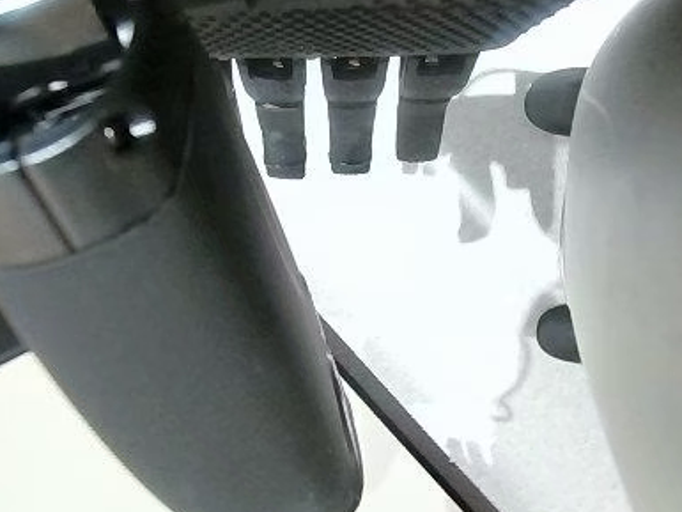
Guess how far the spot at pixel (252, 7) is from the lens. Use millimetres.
65 mm

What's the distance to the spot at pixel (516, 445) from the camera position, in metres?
0.660 m

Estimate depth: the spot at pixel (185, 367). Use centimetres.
6.3 cm

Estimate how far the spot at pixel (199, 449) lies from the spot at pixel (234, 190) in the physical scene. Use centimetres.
3.5 cm

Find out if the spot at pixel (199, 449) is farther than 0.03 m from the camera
yes

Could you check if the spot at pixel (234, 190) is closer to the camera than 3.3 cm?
no

